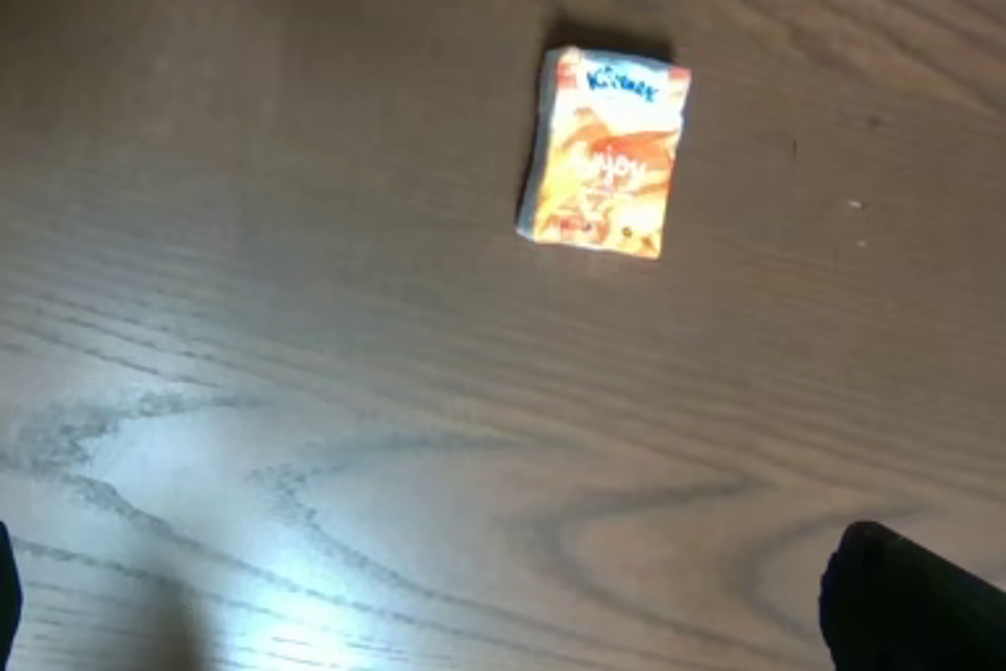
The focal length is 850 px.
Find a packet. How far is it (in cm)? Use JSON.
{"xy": [614, 95], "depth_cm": 30.9}
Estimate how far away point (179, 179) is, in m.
0.32
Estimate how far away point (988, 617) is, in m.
0.07
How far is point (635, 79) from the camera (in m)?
0.31
